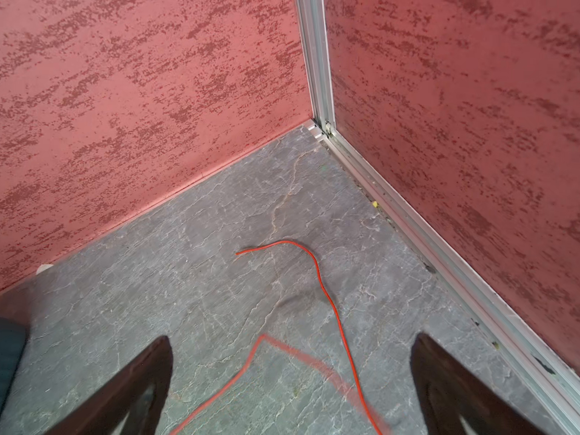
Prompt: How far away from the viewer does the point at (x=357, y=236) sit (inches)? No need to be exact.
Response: 14 in

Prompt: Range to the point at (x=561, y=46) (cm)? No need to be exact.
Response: 15 cm

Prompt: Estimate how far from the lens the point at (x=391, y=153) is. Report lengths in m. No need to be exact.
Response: 0.38 m

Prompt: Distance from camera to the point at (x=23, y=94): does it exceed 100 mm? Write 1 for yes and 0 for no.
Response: 1

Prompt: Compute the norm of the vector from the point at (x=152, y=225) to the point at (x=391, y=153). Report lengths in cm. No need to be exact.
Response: 43 cm

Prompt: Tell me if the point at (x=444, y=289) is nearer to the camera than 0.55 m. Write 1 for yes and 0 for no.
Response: 1

